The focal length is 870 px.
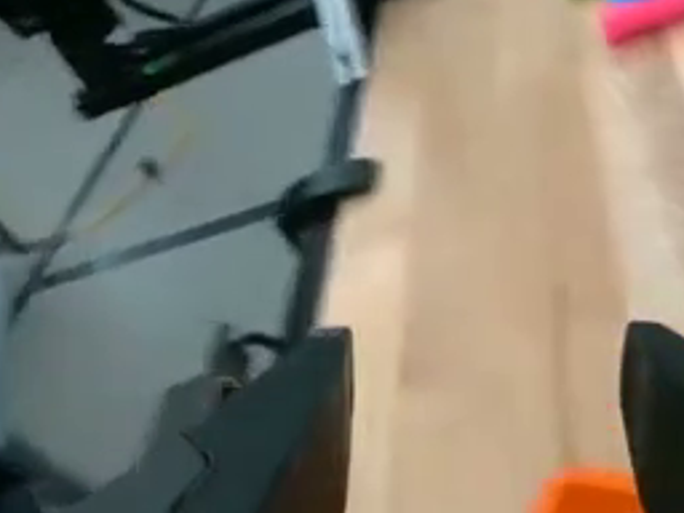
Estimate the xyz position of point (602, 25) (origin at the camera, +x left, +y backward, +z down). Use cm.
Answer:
(-14.0, -44.9, -12.4)

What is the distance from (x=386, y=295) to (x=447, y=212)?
54mm

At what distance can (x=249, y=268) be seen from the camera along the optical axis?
1989mm

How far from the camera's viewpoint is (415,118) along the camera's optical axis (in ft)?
1.628

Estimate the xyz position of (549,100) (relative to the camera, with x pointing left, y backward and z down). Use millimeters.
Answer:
(-109, -444, -82)

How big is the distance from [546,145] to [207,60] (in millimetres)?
381

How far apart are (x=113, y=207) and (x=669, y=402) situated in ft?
8.568

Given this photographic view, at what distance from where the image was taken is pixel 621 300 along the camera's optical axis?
1.069 feet

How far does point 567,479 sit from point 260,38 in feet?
1.771

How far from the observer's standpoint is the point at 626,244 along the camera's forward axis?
0.344 metres

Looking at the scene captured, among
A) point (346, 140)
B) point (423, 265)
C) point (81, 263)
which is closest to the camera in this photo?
point (423, 265)

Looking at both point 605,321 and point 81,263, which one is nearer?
point 605,321

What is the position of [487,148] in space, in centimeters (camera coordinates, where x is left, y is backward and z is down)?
(-7.5, -44.0, -5.6)

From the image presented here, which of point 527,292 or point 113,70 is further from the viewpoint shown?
point 113,70

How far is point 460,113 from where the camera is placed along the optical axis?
0.477m

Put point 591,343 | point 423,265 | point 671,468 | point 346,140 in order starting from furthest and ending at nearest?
1. point 346,140
2. point 423,265
3. point 591,343
4. point 671,468

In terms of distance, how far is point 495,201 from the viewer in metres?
0.406

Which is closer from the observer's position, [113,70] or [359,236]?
[359,236]

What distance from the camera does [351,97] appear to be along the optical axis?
1.825 feet

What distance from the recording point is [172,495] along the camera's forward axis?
6.6cm

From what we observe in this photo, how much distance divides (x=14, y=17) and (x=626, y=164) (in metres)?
0.521

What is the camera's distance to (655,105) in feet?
1.309

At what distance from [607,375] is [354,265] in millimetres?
153
